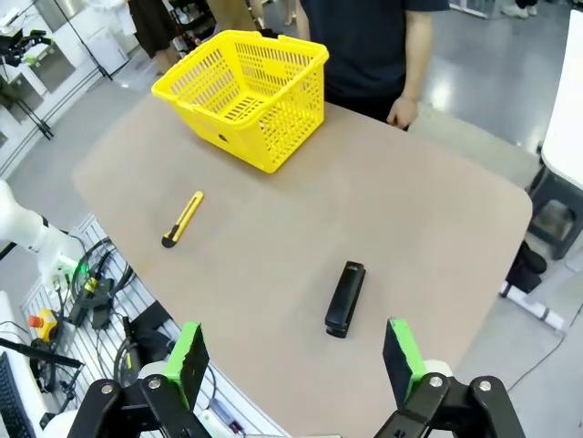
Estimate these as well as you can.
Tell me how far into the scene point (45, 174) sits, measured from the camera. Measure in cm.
Looks like 270.5 cm.
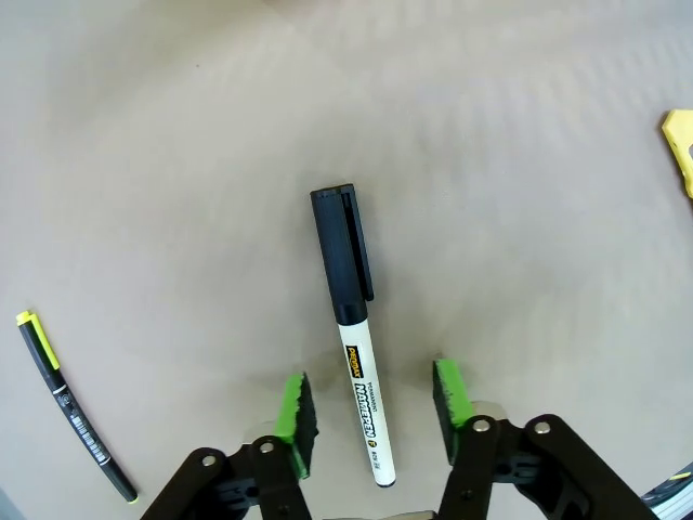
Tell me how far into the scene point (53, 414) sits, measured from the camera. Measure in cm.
Looks like 18.7 cm.
